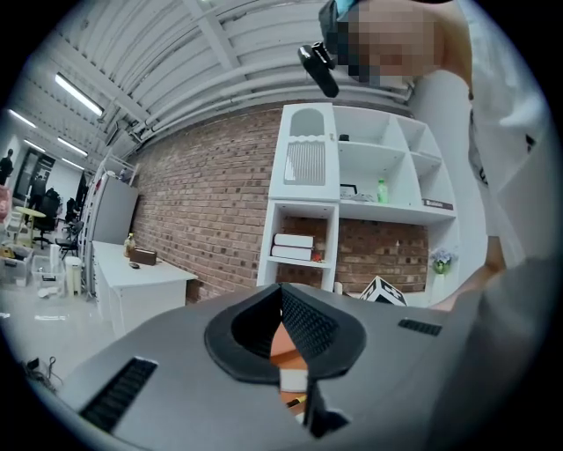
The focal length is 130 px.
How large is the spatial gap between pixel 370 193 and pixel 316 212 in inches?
16.07

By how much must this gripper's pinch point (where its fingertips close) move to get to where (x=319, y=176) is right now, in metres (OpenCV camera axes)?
(0.167, -0.243, 0.432)

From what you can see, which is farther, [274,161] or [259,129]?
[259,129]

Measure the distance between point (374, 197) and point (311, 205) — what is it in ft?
1.558

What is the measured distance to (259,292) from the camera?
0.088 m

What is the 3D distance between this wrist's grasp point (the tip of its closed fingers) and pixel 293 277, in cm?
72.9

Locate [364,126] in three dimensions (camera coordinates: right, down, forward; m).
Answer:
(0.574, -0.633, 0.688)

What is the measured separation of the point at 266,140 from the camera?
105.3 cm

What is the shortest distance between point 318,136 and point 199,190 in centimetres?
106.5

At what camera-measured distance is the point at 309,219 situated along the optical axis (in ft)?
2.717

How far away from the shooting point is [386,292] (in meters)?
0.141

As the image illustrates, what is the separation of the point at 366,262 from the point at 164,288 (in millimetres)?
1246

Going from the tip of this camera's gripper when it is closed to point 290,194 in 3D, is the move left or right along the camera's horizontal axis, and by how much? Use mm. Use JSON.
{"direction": "right", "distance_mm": 41}

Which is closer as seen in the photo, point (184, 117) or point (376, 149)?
point (376, 149)

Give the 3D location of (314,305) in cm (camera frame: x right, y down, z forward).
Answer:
(2.0, 4.8, 6.6)

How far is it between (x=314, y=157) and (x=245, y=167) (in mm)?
647

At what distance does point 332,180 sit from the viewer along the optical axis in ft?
1.695

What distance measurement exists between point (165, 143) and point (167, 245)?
1697mm

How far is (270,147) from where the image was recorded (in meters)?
1.025

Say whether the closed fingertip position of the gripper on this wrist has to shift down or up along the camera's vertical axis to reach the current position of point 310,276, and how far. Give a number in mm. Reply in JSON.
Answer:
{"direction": "down", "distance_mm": 282}

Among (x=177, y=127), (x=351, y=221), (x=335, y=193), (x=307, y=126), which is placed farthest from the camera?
(x=177, y=127)

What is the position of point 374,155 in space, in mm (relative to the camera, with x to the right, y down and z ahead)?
(518, -354, 588)

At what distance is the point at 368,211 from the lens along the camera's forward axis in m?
0.559

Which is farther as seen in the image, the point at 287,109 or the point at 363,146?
the point at 287,109

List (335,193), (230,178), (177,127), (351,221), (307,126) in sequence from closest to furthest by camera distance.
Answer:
(335,193) < (307,126) < (351,221) < (230,178) < (177,127)

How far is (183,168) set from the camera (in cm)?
123.4

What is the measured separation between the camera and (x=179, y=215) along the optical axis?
1.091 meters
